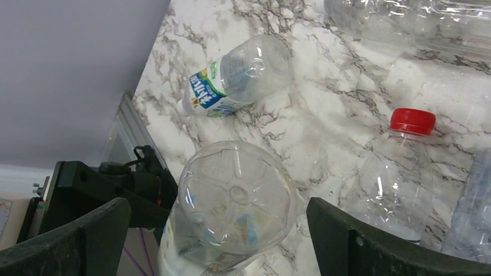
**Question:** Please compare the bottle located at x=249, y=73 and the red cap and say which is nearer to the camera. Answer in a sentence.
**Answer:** The bottle located at x=249, y=73 and the red cap differ in depth, and the closer of them is the red cap.

